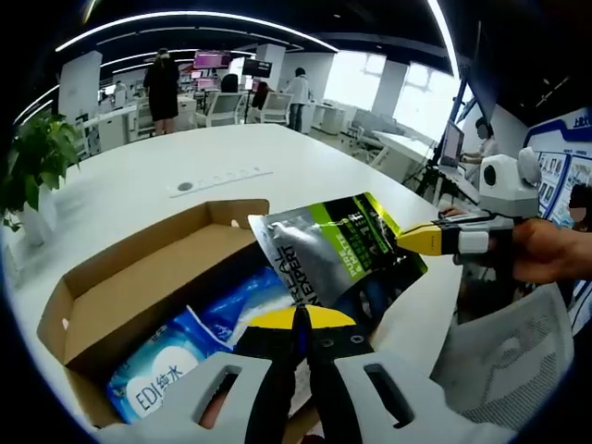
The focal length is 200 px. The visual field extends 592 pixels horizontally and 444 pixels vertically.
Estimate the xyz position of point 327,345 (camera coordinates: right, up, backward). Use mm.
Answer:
(10, -49, -65)

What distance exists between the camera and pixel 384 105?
13.139 feet

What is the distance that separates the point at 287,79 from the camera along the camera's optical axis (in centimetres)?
546.3

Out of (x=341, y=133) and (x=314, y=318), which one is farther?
(x=341, y=133)

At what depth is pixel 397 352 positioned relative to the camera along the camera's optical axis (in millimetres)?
203

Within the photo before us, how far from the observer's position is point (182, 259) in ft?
0.64

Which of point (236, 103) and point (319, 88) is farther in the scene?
point (319, 88)

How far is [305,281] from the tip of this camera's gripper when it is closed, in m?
0.01

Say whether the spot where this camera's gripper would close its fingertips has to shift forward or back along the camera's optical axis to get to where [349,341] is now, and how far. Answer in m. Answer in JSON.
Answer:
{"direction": "back", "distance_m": 0.058}

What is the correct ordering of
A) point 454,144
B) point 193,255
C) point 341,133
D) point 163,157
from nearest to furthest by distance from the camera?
point 193,255 → point 163,157 → point 454,144 → point 341,133

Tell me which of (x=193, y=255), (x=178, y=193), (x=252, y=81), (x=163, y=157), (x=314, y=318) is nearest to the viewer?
(x=314, y=318)

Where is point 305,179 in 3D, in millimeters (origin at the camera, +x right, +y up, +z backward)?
(8, 114, -547)

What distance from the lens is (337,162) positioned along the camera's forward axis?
733 millimetres

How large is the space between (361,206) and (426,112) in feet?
16.24

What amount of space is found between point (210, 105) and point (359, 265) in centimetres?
250.8

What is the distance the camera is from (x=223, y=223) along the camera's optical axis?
11.31 inches

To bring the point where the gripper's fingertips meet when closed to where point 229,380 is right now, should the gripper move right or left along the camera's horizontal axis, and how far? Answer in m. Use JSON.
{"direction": "left", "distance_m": 0.022}

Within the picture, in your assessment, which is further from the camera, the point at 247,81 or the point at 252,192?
the point at 247,81

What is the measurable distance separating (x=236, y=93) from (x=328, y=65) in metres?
4.24

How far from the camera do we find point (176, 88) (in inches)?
65.78

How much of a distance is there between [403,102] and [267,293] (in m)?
5.19

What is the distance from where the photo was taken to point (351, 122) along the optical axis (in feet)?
13.95

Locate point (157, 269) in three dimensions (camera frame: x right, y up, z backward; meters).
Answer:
(-0.172, -0.059, -0.180)

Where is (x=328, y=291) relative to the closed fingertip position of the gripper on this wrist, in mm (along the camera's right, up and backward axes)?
(22, -2, -13)

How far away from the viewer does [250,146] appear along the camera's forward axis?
2.278 ft

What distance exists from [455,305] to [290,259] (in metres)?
0.38

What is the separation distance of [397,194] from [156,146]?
0.94 meters
